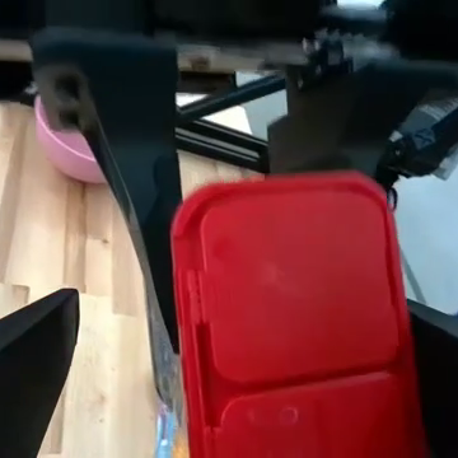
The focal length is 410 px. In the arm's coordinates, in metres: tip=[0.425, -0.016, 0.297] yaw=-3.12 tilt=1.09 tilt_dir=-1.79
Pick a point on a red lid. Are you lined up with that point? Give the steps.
Red lid: pixel (298, 363)
Spot straight below the gripper: (224, 304)
Offset right in the image ≈ 0.000 m
Offset up in the image ≈ -0.026 m
Image right, in the arm's axes = (cos(yaw), sin(yaw)) = (cos(-3.12), sin(-3.12)) = (-1.000, -0.022)
Image up, in the arm's axes = (-sin(yaw), cos(yaw)) = (0.022, -1.000)
Move = offset right · image right + offset up · image up = 0.000 · (-1.000, -0.022) + (-0.026) · (0.022, -1.000) = (-0.001, 0.026) m
Target = tip + move = (0.425, -0.016) + (-0.001, 0.026) = (0.424, 0.010) m
Distance to move = √((-0.001)² + 0.026²) = 0.026 m
Lined up (within 0.02 m)? 0.026 ≥ 0.02, so no
